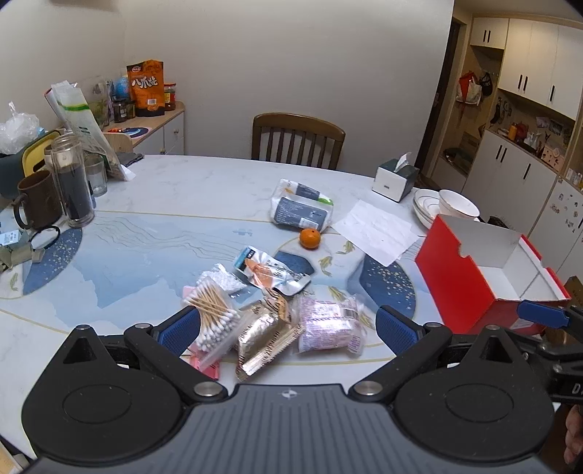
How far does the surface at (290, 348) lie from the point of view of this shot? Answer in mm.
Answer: Close to 318 mm.
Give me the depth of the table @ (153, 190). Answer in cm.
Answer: I'd estimate 56.6 cm.
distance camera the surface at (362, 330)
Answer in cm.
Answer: 31.7 cm, roughly.
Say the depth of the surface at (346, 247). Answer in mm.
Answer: I'd estimate 500 mm.
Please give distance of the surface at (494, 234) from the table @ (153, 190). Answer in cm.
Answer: That's roughly 76.4 cm.
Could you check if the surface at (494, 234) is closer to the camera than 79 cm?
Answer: Yes.
